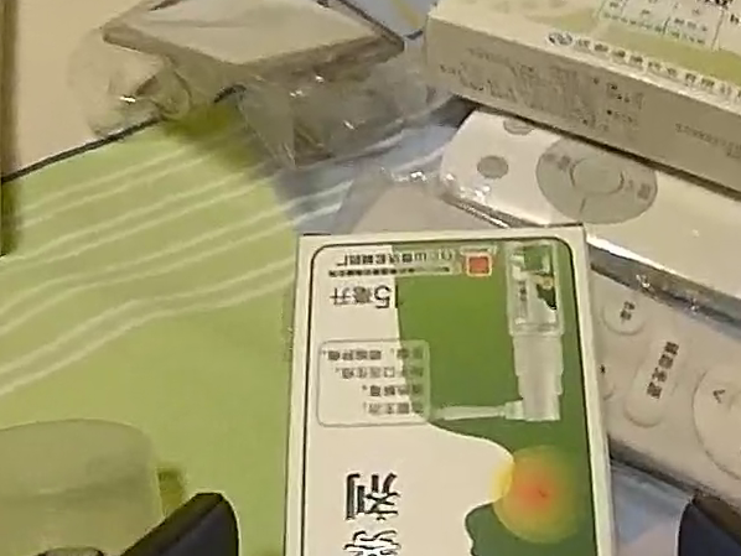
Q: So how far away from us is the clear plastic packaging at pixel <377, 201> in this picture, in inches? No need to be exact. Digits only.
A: 9
